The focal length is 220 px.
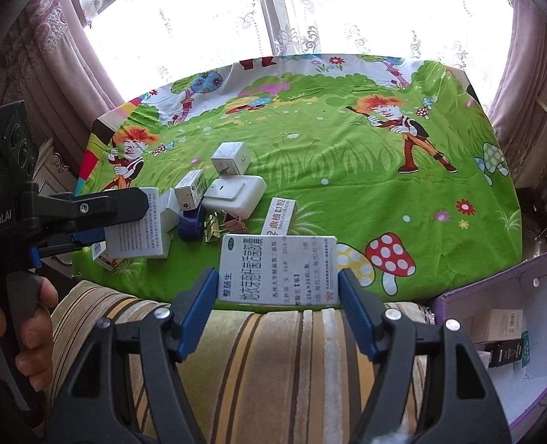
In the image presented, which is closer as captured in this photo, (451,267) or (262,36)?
(451,267)

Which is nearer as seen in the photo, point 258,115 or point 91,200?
point 91,200

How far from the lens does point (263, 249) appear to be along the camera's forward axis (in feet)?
0.400

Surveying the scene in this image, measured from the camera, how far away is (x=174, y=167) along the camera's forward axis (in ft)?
1.255

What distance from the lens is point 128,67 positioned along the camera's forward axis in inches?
20.73

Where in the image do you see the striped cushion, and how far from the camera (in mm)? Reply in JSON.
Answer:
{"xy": [275, 364], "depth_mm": 125}

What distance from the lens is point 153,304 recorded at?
7.82 inches

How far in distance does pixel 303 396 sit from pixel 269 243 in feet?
0.326

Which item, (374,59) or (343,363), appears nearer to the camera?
(343,363)

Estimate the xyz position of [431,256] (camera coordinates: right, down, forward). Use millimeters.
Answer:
(180, 42, 201)

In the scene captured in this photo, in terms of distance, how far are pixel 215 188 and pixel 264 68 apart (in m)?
0.443

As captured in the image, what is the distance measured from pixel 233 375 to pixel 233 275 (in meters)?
0.075

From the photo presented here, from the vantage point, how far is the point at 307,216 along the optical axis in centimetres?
26.6

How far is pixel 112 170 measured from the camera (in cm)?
40.0

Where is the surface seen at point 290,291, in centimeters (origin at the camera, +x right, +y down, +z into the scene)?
(0.9, 3.7, 11.3)

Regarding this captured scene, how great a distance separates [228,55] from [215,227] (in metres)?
0.631

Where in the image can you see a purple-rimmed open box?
(517, 332)

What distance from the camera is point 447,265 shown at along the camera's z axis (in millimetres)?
189

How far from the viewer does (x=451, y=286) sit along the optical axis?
17.7 centimetres
